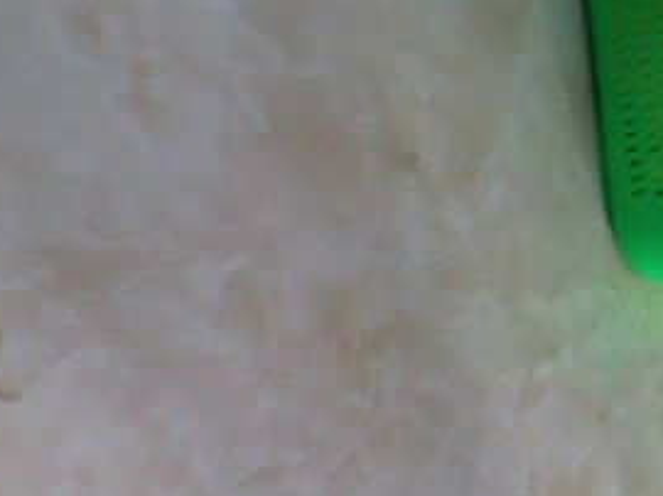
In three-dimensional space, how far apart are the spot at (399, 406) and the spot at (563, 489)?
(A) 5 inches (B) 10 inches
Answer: A
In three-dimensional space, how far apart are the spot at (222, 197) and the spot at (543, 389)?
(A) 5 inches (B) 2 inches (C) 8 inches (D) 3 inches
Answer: C
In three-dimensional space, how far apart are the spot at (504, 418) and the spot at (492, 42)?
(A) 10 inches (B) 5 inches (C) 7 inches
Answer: C
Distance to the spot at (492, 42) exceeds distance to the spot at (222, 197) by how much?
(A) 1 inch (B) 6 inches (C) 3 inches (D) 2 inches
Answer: B
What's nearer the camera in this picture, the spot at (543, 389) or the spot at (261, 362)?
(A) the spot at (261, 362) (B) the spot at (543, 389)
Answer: A
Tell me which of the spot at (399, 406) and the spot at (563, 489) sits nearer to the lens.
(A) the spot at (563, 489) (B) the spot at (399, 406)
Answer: B
